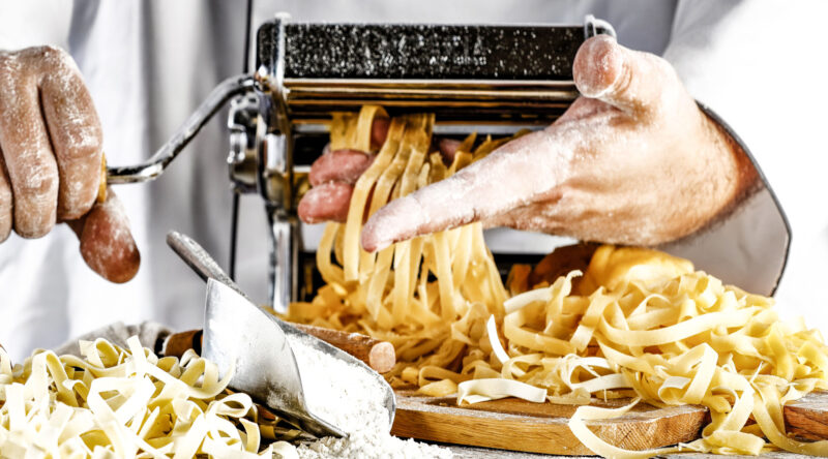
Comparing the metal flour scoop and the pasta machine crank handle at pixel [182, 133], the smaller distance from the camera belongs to the metal flour scoop.
